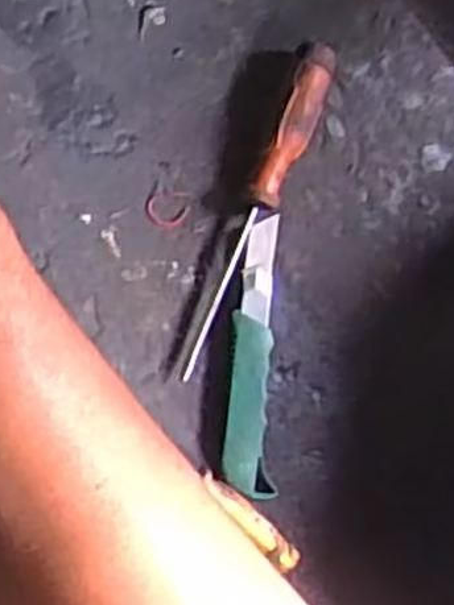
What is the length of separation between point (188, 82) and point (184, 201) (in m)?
0.076

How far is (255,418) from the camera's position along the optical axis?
0.613 meters

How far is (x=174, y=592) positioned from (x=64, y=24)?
438 millimetres

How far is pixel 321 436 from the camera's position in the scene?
2.123 feet

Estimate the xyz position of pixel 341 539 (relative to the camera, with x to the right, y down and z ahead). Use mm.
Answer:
(83, 172, 682)

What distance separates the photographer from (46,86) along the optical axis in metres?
0.606

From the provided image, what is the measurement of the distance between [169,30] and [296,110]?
97 millimetres

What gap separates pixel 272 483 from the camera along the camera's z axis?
621 millimetres

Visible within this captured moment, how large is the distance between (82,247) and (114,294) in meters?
0.037

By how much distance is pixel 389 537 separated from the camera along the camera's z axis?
64.3 centimetres

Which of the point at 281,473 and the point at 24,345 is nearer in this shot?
the point at 24,345

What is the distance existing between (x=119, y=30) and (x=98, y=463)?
42.1cm

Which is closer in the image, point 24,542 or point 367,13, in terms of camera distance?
point 24,542

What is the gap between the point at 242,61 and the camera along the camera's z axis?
62.7cm

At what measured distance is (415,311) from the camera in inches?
24.99

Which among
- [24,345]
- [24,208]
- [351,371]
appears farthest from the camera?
[351,371]

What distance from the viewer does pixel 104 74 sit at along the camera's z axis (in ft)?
2.014

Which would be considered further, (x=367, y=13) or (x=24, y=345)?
(x=367, y=13)

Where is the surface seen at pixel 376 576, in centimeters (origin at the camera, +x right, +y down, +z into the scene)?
(10.5, 19.2, 66.0)

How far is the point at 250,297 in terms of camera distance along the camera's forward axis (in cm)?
61.9

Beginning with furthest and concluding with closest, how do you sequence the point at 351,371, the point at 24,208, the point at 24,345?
the point at 351,371, the point at 24,208, the point at 24,345

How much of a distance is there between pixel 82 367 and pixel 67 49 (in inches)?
15.67

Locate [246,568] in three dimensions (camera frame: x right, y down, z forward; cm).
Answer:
(0.6, 8.4, 29.4)
